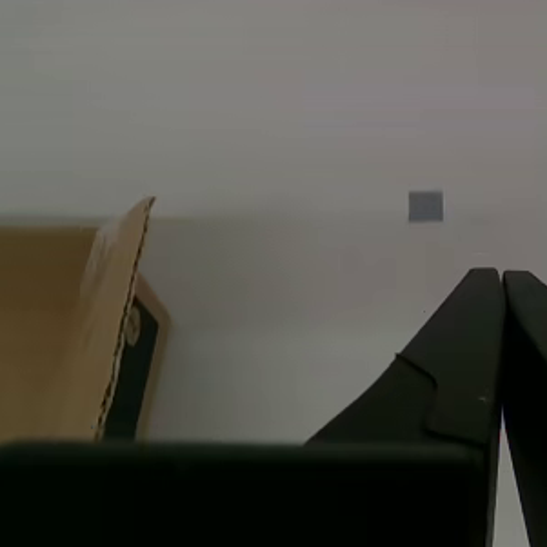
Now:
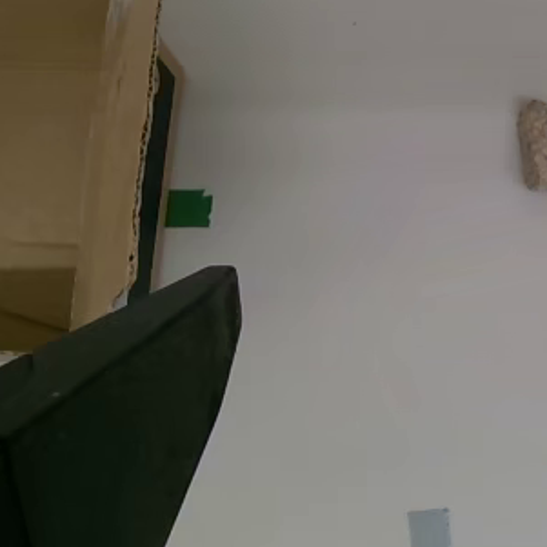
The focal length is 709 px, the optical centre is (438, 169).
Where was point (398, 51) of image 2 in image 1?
[397, 288]
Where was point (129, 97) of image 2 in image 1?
[97, 351]
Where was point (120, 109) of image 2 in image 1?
[86, 365]
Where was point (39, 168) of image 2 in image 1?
out of view
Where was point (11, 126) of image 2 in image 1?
out of view
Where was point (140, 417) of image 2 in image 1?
on the gripper
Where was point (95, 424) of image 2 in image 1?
on the gripper
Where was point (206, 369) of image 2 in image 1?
on the gripper
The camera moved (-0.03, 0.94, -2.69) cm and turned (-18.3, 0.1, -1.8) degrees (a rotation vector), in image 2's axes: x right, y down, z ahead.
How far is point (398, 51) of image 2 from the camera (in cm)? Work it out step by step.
Same point in image 1: (397, 288)
Lens distortion: small
Without the rotation = (397, 288) rotated by (18.3, -0.1, 1.8) degrees = (396, 58)
Parallax in y = 58 − 51 = 7 px, too small to triangulate
Depth by eye ≈ 50.7 cm
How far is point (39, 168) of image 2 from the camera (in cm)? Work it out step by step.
Same point in image 1: out of view, so can't triangulate
Depth by eye ≈ 46.6 cm
